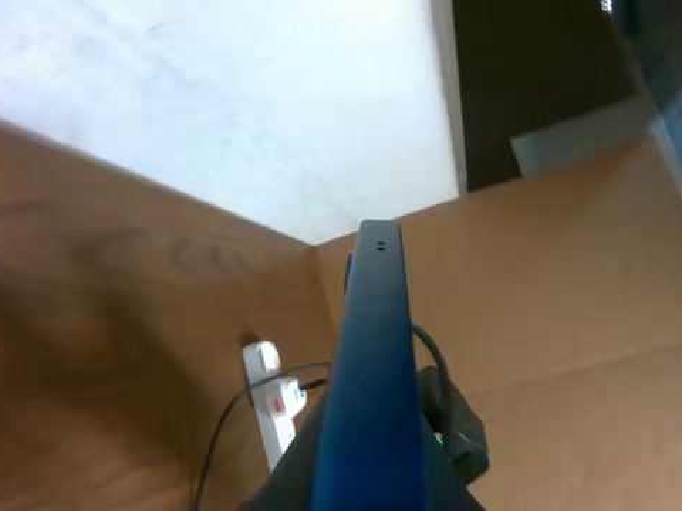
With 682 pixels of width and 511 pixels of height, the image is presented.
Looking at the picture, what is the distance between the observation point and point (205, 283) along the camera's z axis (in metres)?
0.612

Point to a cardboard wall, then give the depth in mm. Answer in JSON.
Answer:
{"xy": [581, 270], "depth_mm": 893}

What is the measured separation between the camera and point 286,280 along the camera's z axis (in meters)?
0.881

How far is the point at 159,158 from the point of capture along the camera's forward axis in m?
0.518

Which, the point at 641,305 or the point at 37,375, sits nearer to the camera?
the point at 37,375

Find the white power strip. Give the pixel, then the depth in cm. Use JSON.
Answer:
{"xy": [274, 402], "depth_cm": 60.5}

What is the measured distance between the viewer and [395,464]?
2.49 inches

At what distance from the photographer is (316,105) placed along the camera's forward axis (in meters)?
0.487

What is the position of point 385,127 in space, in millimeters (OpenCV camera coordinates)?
(57, -161, 577)

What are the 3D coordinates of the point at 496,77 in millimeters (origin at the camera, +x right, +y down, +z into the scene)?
(237, -271, 686)

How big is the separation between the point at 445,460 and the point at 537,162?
1002 mm

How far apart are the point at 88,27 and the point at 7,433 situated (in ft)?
0.908

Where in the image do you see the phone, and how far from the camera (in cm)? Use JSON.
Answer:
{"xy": [374, 354], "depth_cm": 8.5}

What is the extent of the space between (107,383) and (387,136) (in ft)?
1.388

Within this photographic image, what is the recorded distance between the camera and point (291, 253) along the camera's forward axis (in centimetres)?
94.9

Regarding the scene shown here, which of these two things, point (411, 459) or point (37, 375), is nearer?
point (411, 459)

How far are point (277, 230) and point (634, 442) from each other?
0.785m

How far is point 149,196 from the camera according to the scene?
55.3 cm

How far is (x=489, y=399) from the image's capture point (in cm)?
92.4

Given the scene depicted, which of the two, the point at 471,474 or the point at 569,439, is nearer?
the point at 471,474
